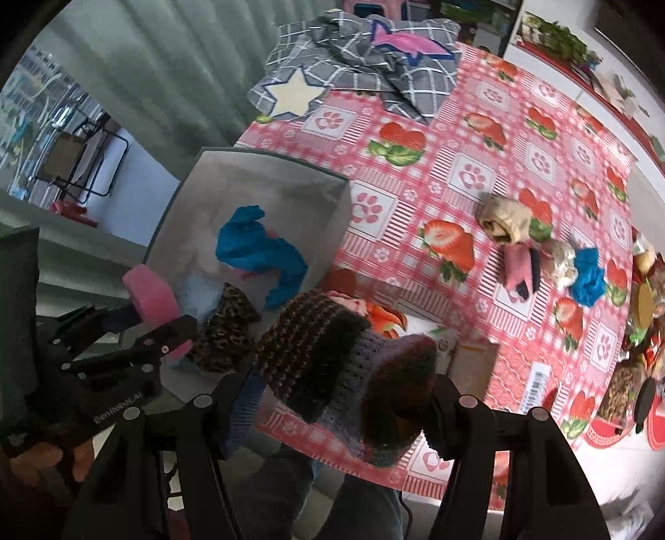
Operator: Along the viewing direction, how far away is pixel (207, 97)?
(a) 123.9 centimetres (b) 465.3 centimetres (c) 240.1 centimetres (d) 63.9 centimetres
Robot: (d)
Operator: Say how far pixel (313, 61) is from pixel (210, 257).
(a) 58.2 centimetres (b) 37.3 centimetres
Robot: (b)
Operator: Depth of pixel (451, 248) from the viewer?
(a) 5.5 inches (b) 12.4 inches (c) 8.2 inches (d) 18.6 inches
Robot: (b)
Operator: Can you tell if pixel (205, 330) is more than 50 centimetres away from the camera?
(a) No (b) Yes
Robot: (a)
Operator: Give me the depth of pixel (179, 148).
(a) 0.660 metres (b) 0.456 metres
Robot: (a)
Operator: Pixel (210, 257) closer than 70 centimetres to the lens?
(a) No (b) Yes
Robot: (b)
